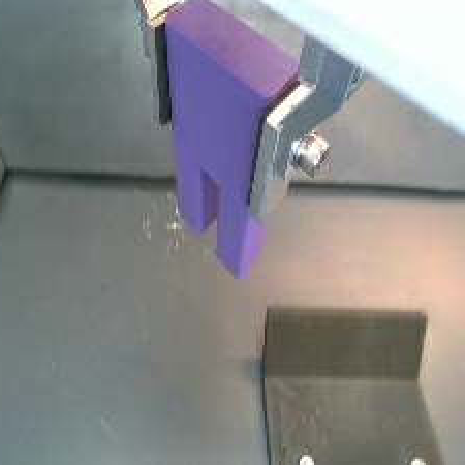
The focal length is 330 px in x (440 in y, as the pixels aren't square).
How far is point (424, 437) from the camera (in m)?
0.226
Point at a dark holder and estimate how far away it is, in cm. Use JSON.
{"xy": [342, 389], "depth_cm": 23.9}
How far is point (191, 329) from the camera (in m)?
0.264
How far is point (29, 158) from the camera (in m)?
0.331
